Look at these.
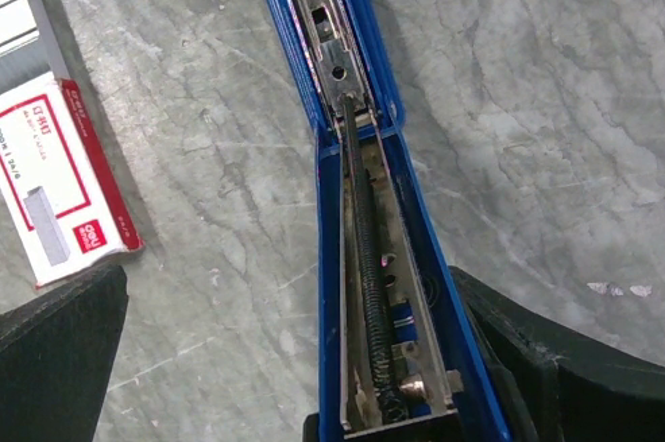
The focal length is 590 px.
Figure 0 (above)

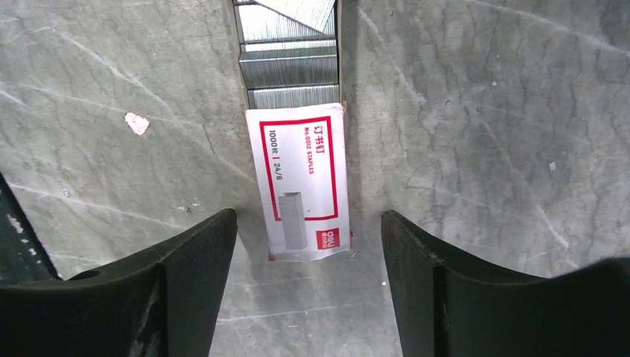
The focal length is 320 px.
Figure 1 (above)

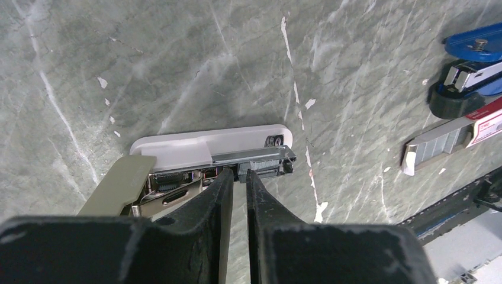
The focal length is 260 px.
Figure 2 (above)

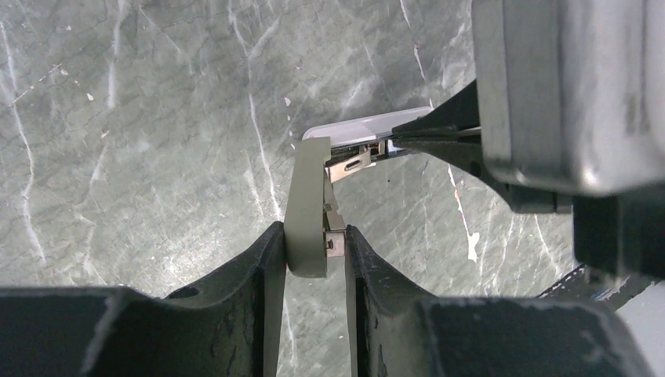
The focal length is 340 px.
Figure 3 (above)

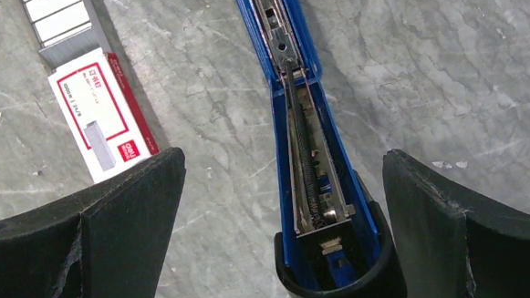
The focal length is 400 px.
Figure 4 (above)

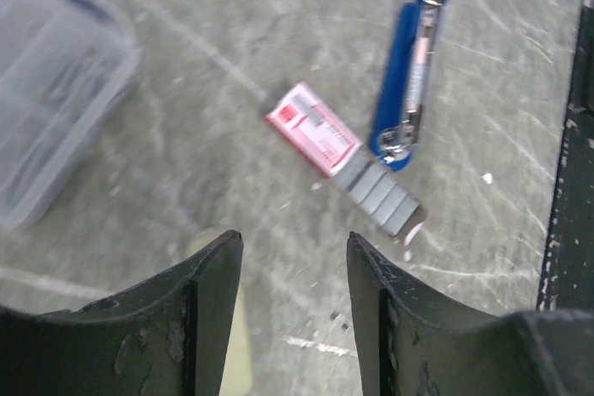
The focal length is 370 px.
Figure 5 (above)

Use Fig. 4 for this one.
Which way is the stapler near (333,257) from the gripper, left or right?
Right.

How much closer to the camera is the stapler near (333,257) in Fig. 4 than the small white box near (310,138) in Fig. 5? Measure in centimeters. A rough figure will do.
17 centimetres.

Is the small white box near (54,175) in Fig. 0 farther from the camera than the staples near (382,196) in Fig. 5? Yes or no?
No.

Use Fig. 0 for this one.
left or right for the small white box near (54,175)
Left.

